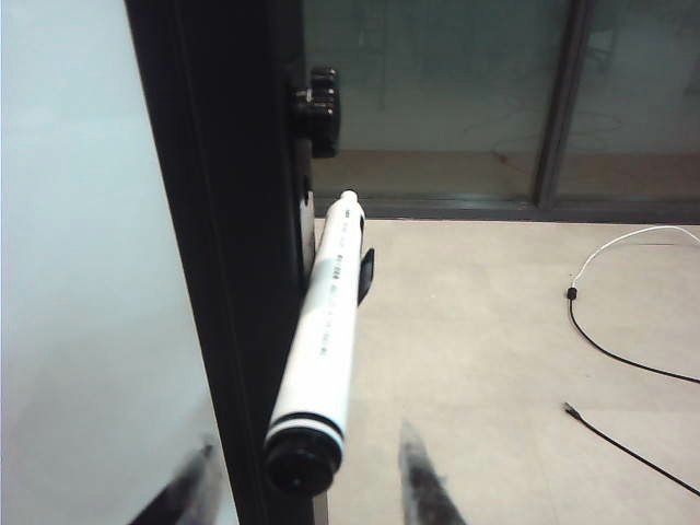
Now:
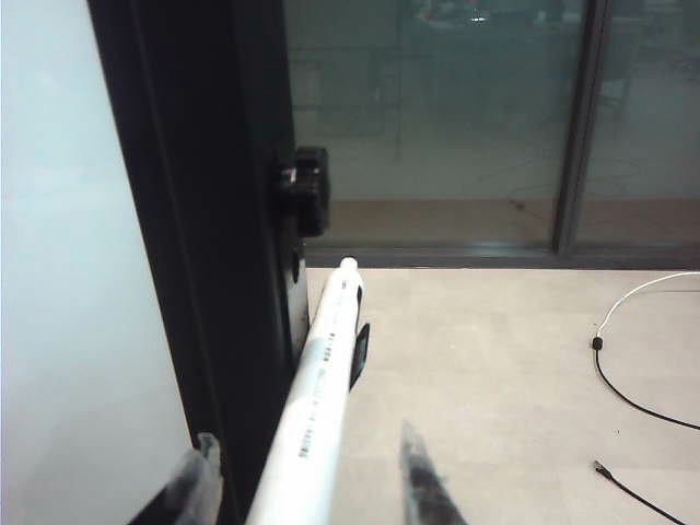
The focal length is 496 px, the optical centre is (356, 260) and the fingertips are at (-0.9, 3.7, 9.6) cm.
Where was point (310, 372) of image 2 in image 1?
[323, 287]
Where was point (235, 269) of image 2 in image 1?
[253, 189]
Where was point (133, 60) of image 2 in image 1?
out of view
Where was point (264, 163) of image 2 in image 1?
[282, 83]
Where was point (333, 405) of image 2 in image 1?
[345, 316]
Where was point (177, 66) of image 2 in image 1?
out of view
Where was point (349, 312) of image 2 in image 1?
[354, 237]
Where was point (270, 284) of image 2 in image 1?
[287, 204]
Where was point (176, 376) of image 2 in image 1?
[192, 307]
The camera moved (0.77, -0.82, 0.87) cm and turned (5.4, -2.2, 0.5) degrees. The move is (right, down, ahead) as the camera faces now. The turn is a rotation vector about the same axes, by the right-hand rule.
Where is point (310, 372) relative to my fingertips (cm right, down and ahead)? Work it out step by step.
Match in image 1: (323, 287)
Lens distortion: small
With the camera's turn undone = (323, 287) rotated by (-5.4, 2.2, -0.5) degrees = (342, 334)
Disparity in y = 334 − 372 = -38 px
Pixels from centre = 334 − 260 = 74 px
Depth = (focal length × move down − pixels from centre × move ahead) ÷ disparity = (496 × (-0.82) − 74 × 0.87) ÷ (-38) = (-406.72 − 64.38) ÷ (-38) = -471.1 ÷ (-38) = 12.4 cm
Right of the camera = (x − centre x) × depth ÷ focal length = (310 − 356) × 12.4 ÷ 496 = -1.1 cm
Down from the camera = (y − centre y) × depth ÷ focal length = (372 − 260) × 12.4 ÷ 496 = 2.8 cm
From the fingertips = (right, down, depth) − fingertips = (-1.1, 2.8, 12.4) − (-0.9, 3.7, 9.6) = (-0.2, -0.9, 2.8) cm
Between the fingers? no
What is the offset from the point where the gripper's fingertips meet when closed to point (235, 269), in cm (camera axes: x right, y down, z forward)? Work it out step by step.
Match in image 1: (253, 189)
Lens distortion: small
With the camera's turn undone = (253, 189) rotated by (-5.4, 2.2, -0.5) degrees = (273, 237)
Disparity in x = 273 − 235 = 38 px
Pixels from centre = 273 − 356 = -83 px
Depth = (focal length × move right − pixels from centre × move ahead) ÷ disparity = (496 × 0.77 − (-83) × 0.87) ÷ 38 = (381.92 − (-72.21)) ÷ 38 = 454.13 ÷ 38 = 12.0 cm
Right of the camera = (x − centre x) × depth ÷ focal length = (235 − 356) × 12.0 ÷ 496 = -2.9 cm
Down from the camera = (y − centre y) × depth ÷ focal length = (269 − 260) × 12.0 ÷ 496 = 0.2 cm
From the fingertips = (right, down, depth) − fingertips = (-2.9, 0.2, 12.0) − (-0.9, 3.7, 9.6) = (-2.0, -3.5, 2.4) cm
Between the fingers? no
